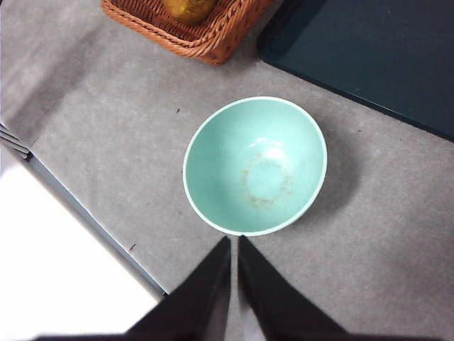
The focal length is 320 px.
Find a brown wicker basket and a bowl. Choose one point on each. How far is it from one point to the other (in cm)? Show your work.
Brown wicker basket: at (210, 42), depth ≈ 30.8 cm
Bowl: at (254, 165), depth ≈ 31.1 cm
Gap across the image ≈ 12.5 cm
Depth gap = 31.1 - 30.8 = 0.3 cm
Straight-line distance = sqrt(gap across the image^2 + depth gap^2) = sqrt(12.5^2 + 0.3^2) = 12.5 cm
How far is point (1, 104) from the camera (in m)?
0.48
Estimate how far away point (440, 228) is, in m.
0.25
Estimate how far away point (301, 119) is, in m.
0.27
